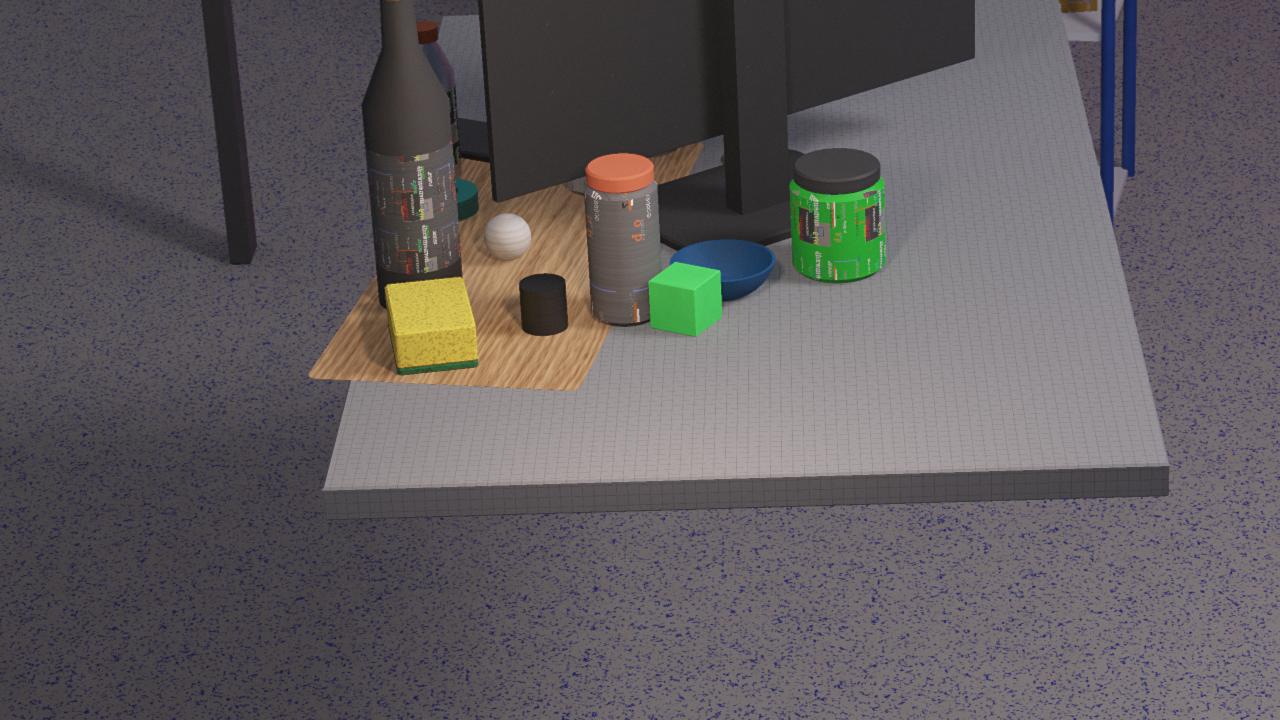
By my estimate, the jar at x=622, y=237 is 2.9 m from the camera.
By my estimate, the spot at pixel x=737, y=134 is 3.1 m from the camera.
By my estimate, the monitor at x=693, y=90 is 3.1 m from the camera.
